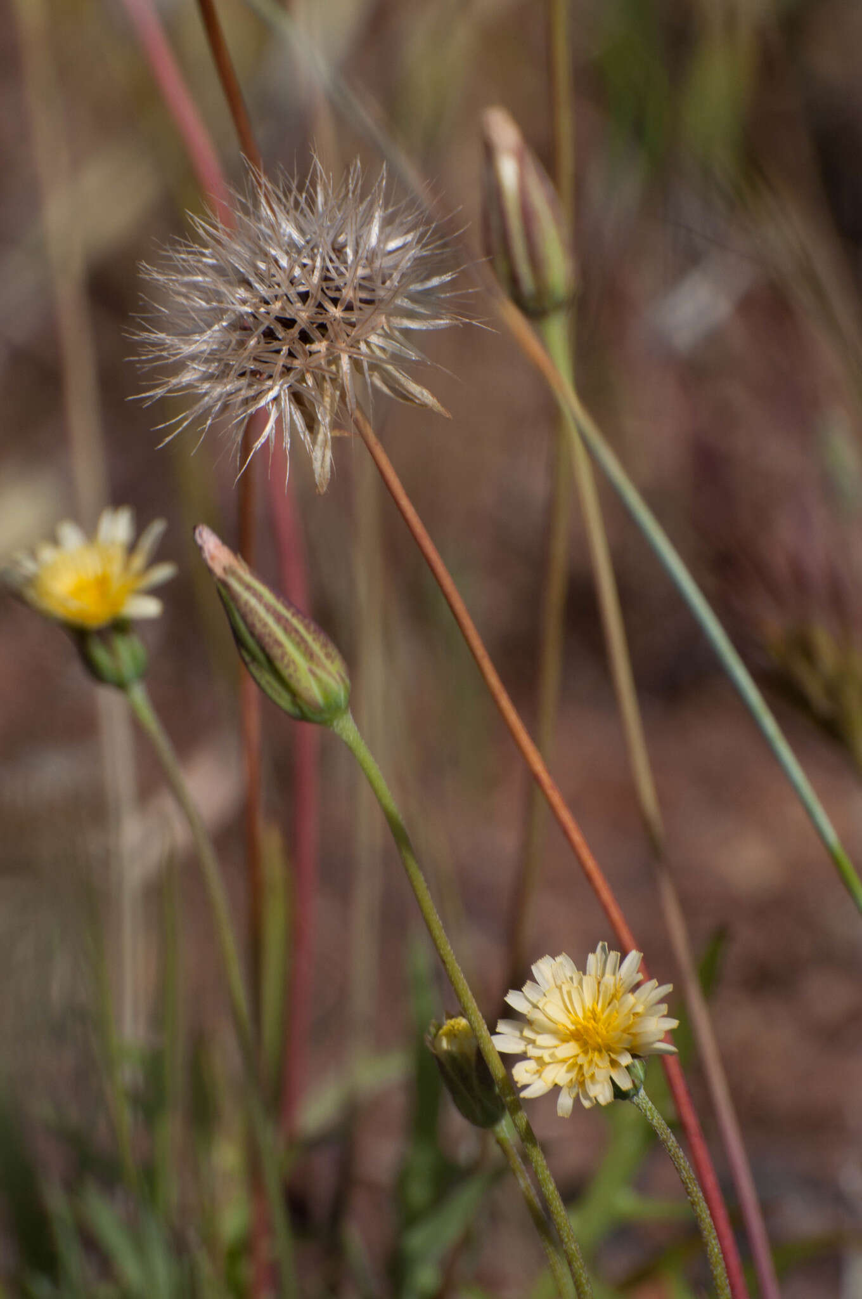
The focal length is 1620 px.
Operator: So how long's the green flower bud located at (x=523, y=220)?
1) 8 cm
2) 1 cm
3) 4 cm
4) 2 cm
Robot: 4) 2 cm
